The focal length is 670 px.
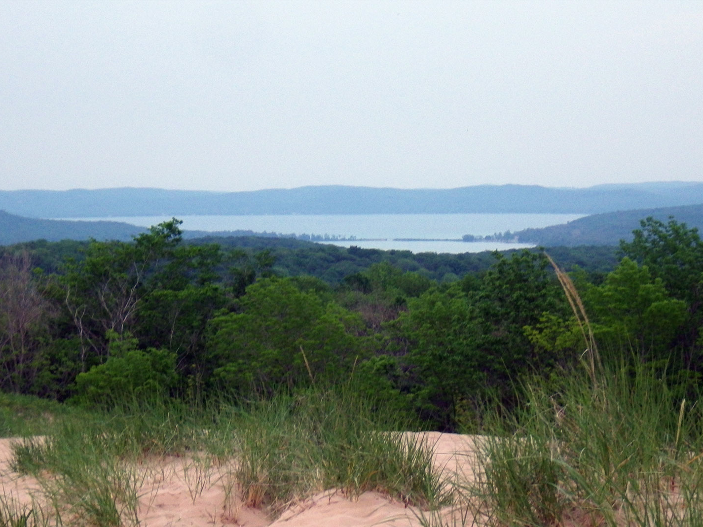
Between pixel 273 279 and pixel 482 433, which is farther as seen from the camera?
pixel 273 279

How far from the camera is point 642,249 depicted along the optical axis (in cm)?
3373

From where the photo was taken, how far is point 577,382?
3.73m

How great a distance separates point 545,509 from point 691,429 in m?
1.30

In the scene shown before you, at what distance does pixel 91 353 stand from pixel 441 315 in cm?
1726

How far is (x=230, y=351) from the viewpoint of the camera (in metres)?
29.2

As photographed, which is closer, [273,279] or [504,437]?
[504,437]

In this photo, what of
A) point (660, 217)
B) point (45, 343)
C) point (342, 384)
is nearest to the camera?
point (342, 384)

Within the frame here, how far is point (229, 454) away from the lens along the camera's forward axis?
194 inches

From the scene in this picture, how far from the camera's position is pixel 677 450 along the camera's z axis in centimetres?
313

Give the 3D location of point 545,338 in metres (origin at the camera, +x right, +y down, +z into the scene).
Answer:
(6.98, 2.72, 24.38)

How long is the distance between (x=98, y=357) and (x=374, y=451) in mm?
30127

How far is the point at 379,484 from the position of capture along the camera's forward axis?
3932 millimetres

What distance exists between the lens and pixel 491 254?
3010 cm

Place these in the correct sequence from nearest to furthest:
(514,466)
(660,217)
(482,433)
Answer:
(514,466) → (482,433) → (660,217)

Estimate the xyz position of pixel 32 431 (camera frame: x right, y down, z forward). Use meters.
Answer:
(-3.25, 1.71, 6.78)

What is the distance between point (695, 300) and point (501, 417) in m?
27.8

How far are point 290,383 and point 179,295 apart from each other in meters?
27.6

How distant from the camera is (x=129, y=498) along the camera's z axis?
3.98 metres

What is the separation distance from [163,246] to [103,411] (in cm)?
3050

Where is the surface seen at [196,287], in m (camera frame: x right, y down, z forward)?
(-7.92, 1.24, 34.24)

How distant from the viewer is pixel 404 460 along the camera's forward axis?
396 centimetres

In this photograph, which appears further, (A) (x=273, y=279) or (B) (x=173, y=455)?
(A) (x=273, y=279)
